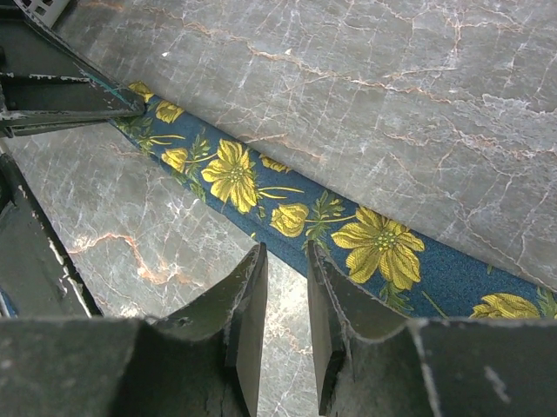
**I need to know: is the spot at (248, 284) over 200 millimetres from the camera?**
no

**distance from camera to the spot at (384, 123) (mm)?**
Looks like 197 millimetres.

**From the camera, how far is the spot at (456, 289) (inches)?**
That's 6.1 inches.

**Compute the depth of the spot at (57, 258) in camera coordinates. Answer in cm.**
Looks like 28.8 centimetres.

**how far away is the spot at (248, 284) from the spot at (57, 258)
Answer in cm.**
Roughly 24.8 centimetres.

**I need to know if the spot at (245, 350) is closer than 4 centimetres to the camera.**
no

